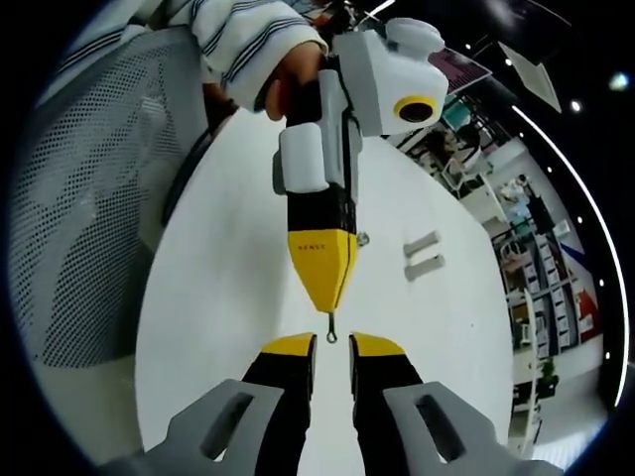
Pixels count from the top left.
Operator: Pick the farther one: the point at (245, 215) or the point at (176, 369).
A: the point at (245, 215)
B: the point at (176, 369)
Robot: A
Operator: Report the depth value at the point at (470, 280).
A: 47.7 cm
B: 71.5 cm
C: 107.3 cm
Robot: A
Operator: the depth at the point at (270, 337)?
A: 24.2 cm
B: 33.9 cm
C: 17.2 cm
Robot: C
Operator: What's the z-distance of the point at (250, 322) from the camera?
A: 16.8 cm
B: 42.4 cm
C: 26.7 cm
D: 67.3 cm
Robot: A
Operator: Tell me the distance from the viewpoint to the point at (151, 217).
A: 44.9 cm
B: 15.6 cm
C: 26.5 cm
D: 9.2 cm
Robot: B
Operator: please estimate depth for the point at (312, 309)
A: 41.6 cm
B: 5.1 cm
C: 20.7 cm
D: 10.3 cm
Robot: C
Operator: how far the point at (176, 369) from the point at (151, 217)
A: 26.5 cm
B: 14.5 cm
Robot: B
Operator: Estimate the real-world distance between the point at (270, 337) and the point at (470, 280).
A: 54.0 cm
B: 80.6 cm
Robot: A
